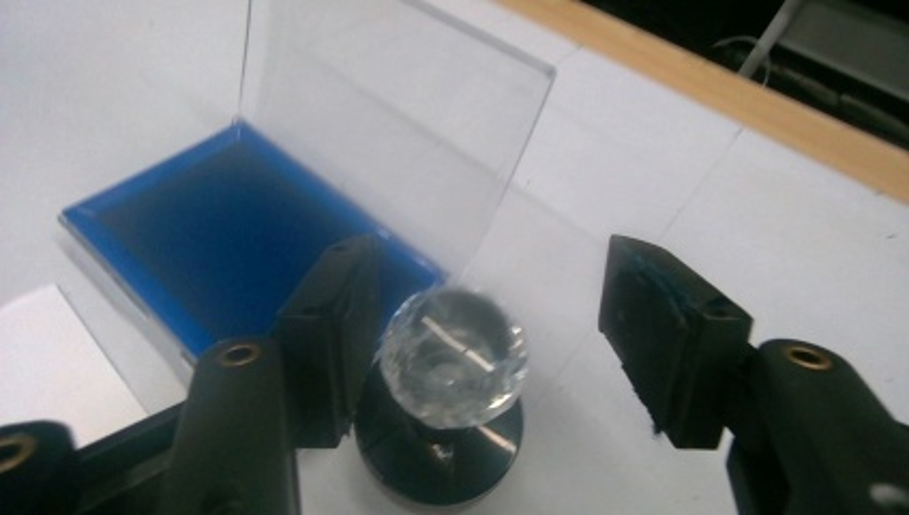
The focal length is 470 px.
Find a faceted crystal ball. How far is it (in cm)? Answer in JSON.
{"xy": [453, 340], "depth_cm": 10.6}
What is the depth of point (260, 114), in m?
0.235
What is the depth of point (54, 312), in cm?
17.3
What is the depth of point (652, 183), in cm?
24.9
